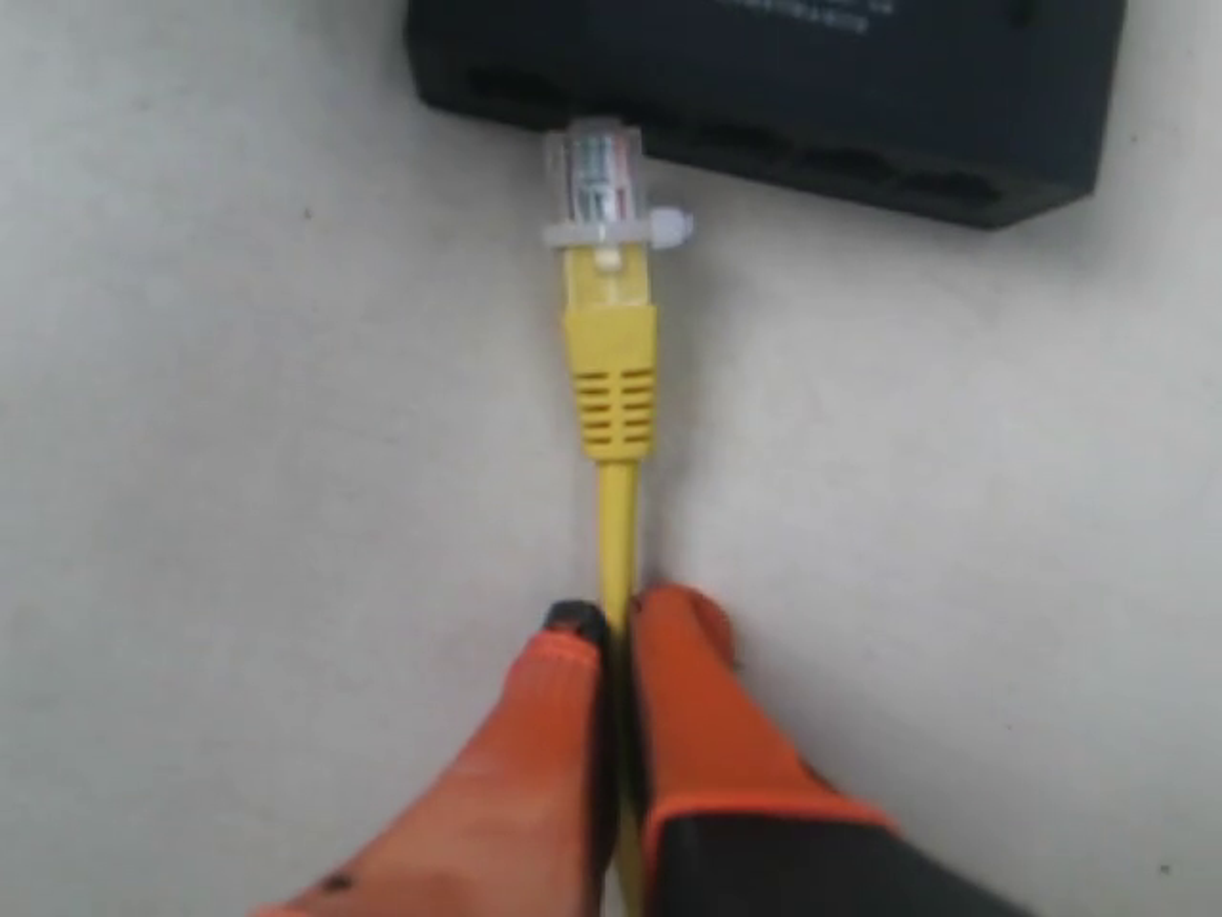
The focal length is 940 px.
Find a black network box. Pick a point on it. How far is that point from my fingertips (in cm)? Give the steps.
Where the fingertips would meet: at (621, 683), depth ~ 12.0 cm
Black network box: at (948, 109), depth ~ 11.1 cm
Ahead = object depth - fingertip depth = 11.1 - 12.0 = -0.9 cm
Right of the fingertips ~ 3.8 cm
Down from the fingertips ~ -7.0 cm
Straight-line distance = sqrt(ahead**2 + right**2 + down**2) = sqrt((-0.9)**2 + 3.8**2 + (-7.0)**2) = 8.0 cm
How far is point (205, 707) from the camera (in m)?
0.12
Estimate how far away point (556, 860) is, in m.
0.07
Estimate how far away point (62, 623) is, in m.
0.12
